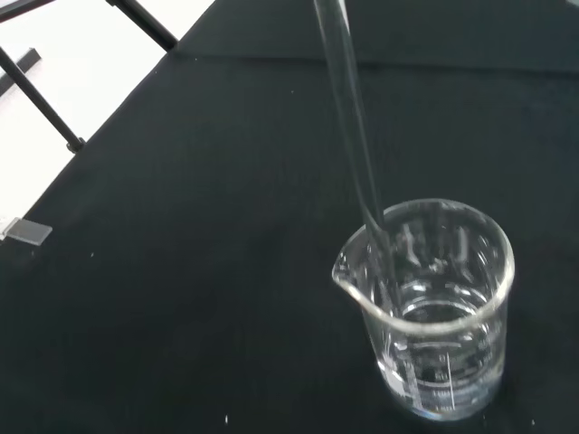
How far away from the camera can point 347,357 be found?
0.32m

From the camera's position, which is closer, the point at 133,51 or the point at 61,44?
the point at 133,51

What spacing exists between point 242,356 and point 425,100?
9.72 inches

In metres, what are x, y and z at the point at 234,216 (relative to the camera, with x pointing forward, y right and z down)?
(0.411, -0.043, -0.001)

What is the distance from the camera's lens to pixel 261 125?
1.553 feet

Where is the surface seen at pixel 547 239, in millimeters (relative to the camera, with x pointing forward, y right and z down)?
(332, 152, 13)

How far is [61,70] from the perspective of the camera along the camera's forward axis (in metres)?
2.05

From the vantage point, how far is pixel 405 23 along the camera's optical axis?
51.6cm

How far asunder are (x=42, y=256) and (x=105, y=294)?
8.0cm

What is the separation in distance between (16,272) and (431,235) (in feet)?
1.08

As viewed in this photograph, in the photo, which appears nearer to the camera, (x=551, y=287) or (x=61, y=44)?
(x=551, y=287)

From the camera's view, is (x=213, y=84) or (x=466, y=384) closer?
(x=466, y=384)

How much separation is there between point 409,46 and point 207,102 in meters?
0.19

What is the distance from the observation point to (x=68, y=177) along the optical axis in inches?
19.44

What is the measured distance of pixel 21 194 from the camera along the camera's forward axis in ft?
5.25

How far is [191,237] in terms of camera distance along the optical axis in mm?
408

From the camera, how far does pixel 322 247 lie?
0.37 m
